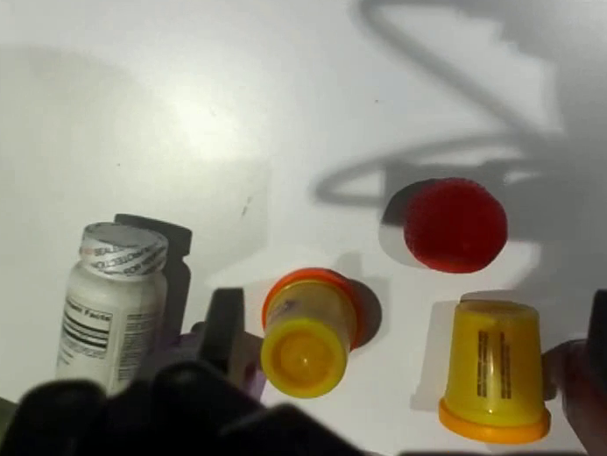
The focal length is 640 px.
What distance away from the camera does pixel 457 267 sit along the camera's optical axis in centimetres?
28.2

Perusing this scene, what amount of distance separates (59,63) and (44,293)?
0.122 m

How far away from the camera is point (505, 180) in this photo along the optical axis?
12.05 inches

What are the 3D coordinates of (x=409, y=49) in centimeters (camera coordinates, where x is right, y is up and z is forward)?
(4.8, 8.2, 29.4)

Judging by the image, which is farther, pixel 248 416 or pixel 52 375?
pixel 52 375

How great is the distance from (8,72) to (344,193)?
176 millimetres

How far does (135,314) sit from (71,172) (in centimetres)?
8.4

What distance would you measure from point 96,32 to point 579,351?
27.8 cm

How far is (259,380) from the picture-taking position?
0.342 meters

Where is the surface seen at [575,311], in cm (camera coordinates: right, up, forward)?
(13.4, -4.1, 32.0)

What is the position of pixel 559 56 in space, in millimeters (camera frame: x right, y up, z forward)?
(114, 77, 289)

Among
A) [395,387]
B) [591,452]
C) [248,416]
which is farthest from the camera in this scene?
[395,387]

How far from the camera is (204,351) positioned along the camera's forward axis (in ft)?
0.413

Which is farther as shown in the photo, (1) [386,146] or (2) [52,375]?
(2) [52,375]

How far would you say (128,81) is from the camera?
31.1cm

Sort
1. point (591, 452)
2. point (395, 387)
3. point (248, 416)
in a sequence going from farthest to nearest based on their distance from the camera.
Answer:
point (395, 387), point (591, 452), point (248, 416)

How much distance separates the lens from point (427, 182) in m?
0.310

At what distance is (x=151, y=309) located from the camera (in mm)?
303

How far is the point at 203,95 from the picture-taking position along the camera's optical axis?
1.013 ft

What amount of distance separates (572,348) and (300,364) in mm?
139

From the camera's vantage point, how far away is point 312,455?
0.088 m

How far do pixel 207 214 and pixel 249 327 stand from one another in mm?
64

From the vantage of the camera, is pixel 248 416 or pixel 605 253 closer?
pixel 248 416
